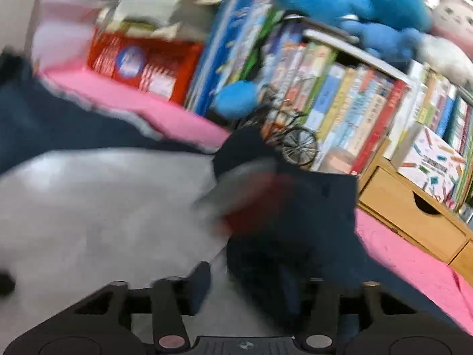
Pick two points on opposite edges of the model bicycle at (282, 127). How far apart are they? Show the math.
Actual span ≈ 13.0 cm
Opposite edges: (255, 108), (317, 152)
Span in pixels = √((317 − 255)² + (152 − 108)²) = 76 px
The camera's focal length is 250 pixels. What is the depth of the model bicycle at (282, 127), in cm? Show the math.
Distance = focal length × actual span / span in pixels = 250 × 13.0 / 76 = 42.8 cm
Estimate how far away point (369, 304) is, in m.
0.071
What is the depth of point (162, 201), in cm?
19.6
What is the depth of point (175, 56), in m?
0.399
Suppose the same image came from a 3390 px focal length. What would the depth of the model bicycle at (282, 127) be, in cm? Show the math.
Distance = focal length × actual span / span in pixels = 3390 × 13.0 / 76 = 579.9 cm
